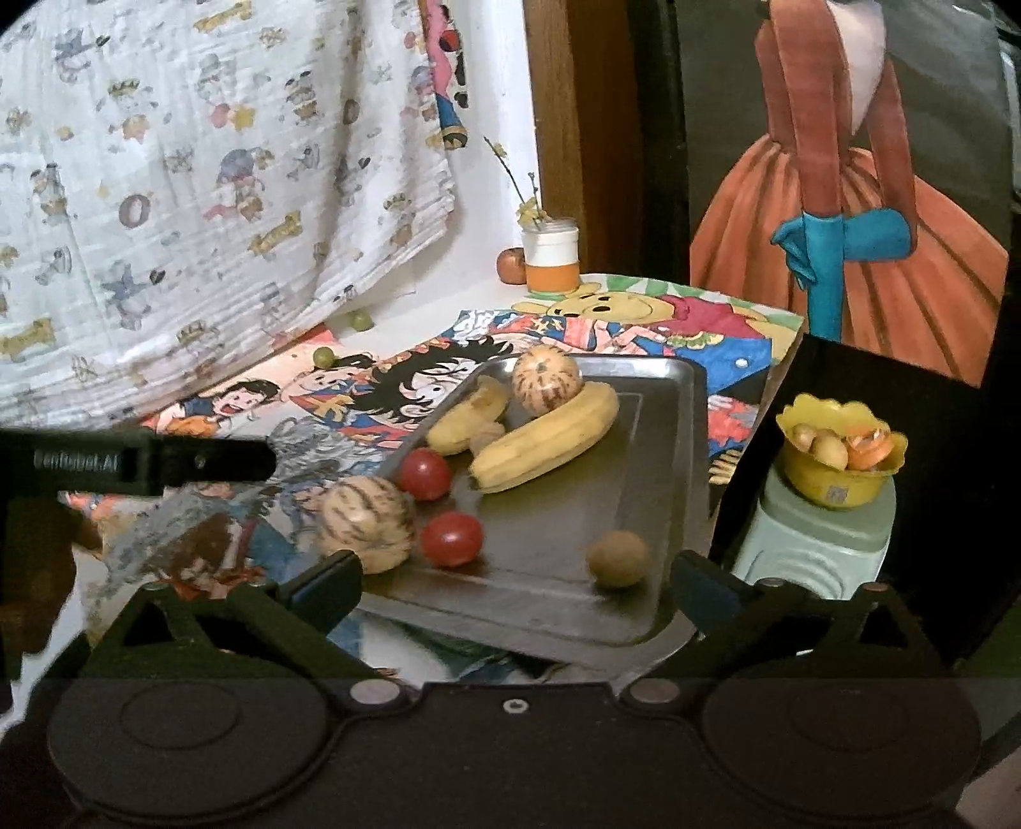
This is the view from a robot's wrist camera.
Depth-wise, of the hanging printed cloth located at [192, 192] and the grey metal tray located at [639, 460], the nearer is the grey metal tray.
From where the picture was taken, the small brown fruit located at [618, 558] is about 20.5 cm away.
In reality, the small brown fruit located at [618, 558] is 3.0 cm wide.
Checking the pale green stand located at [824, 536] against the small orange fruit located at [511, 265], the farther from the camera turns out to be the small orange fruit.
